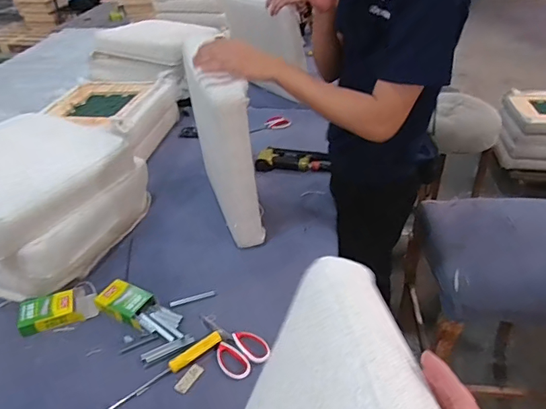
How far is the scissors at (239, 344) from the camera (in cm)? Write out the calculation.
Edge pixels: (202, 322), (270, 347)
Real size across the line of sight ≈ 15.0 cm
Size in pixels = sqrt((270 - 202)^2 + (347 - 322)^2) = 72 px
Focal length ≈ 440 px
Distance from the camera = focal length * real size / size in pixels = 440 * 15.0 / 72 = 91.7 cm
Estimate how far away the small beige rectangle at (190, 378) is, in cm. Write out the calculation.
Edge pixels: (200, 365), (177, 392)
Real size across the line of sight ≈ 6.7 cm
Size in pixels = sqrt((200 - 177)^2 + (392 - 365)^2) = 35 px
Distance from the camera = focal length * real size / size in pixels = 440 * 6.7 / 35 = 84.2 cm
